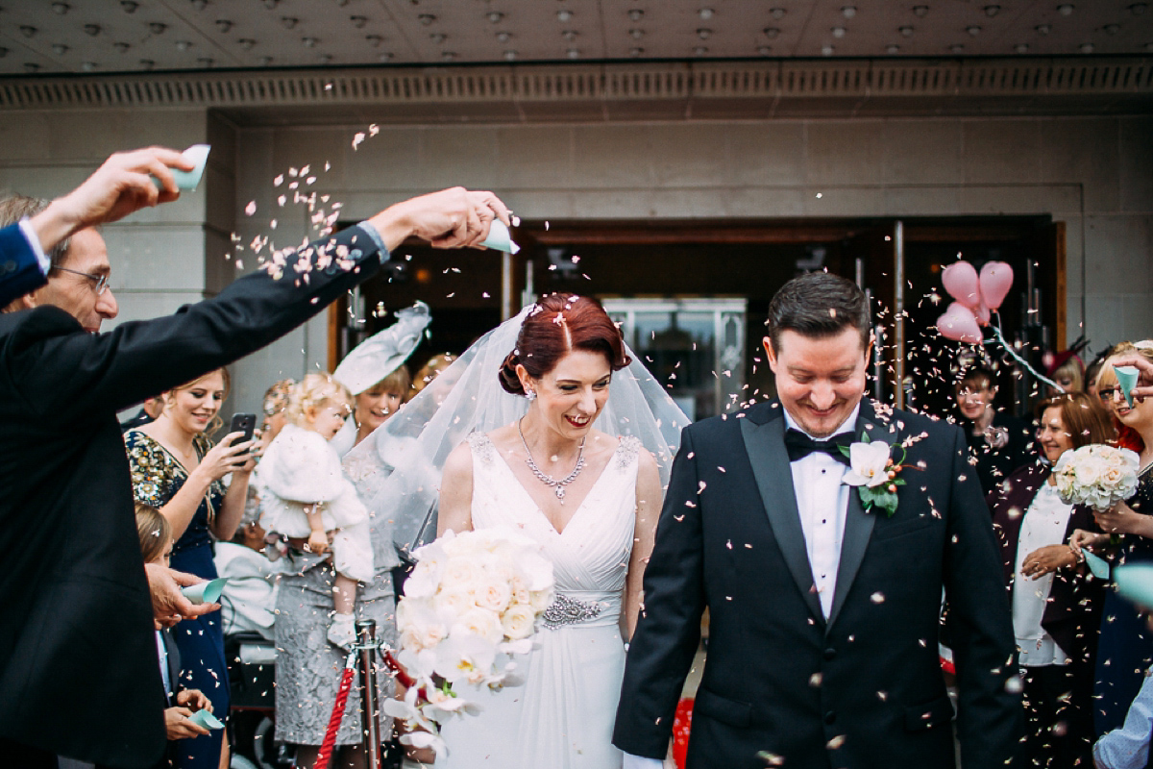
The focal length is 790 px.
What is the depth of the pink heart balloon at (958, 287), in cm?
455.9
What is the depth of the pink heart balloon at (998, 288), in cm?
457.8
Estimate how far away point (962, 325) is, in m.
4.33
